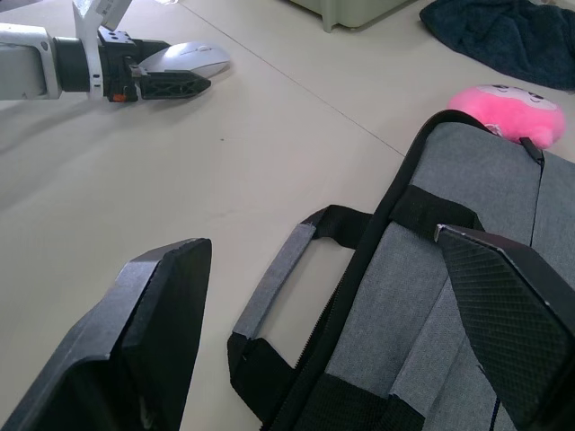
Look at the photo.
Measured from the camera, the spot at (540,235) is 229 mm away.
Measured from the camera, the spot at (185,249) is 84 mm away.
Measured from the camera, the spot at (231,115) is 374 mm away.
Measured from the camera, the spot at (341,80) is 415 mm away.
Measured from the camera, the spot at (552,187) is 257 mm away.
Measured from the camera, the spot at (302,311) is 250 mm away.
